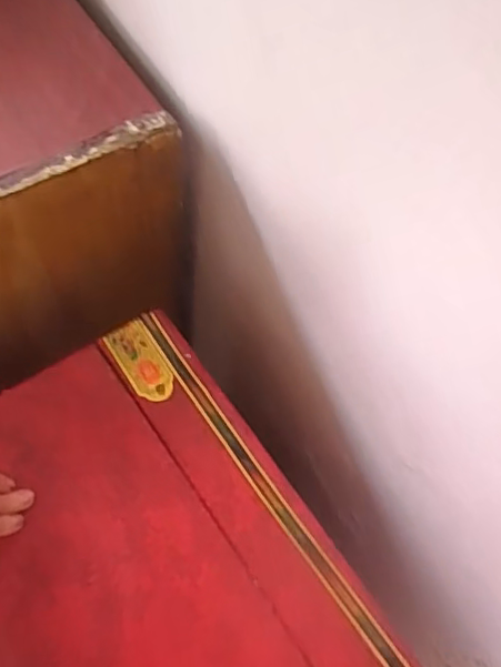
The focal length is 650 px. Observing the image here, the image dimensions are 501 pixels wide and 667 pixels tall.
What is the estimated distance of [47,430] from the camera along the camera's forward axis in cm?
60.5

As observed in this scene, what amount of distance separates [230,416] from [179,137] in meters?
0.284

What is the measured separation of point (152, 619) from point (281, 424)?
1.191ft

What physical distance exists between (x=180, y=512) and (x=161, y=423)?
0.087 m

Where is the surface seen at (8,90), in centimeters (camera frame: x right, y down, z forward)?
(-25.1, -25.1, 64.1)

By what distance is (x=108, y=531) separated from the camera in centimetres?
57.1

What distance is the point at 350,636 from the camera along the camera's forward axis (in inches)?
21.27

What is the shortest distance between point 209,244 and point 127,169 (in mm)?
161

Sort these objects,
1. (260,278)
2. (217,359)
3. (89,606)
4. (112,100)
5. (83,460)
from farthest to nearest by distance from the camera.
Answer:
(217,359), (260,278), (112,100), (83,460), (89,606)

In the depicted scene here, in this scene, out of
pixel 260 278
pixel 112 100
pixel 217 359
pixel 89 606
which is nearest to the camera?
pixel 89 606

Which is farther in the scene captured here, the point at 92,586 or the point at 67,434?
the point at 67,434

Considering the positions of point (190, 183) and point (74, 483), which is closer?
point (74, 483)

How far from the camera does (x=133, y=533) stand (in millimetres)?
572

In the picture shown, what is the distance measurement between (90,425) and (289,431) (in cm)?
32.3

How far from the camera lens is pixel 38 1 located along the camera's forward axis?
2.243 ft

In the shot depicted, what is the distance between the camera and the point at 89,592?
1.796ft

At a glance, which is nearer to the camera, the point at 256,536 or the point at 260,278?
the point at 256,536

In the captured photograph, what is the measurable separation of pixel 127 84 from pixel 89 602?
20.11 inches

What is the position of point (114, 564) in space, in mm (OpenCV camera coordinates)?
(-120, 202, 559)

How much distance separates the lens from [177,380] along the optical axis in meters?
0.644

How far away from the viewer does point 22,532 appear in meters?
0.560

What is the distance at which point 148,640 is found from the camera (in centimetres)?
53.3

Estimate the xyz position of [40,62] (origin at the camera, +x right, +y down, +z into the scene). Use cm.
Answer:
(-22.0, -28.2, 64.9)
